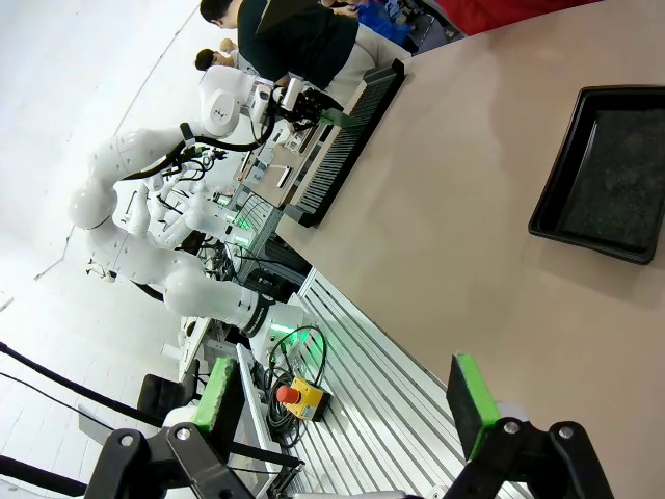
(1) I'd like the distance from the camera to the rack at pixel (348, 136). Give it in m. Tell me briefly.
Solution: Estimated at 0.936 meters.
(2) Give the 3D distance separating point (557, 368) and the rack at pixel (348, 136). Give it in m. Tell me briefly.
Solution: Roughly 0.798 meters.
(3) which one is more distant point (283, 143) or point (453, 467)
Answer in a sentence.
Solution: My answer is point (283, 143).
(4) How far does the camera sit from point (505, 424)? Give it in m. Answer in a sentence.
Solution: It's roughly 0.091 meters from the lens.
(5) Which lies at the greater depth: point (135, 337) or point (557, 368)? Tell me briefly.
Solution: Farther: point (135, 337)
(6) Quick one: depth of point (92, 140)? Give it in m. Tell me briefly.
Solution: Estimated at 4.182 meters.
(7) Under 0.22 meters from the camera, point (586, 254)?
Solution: nope
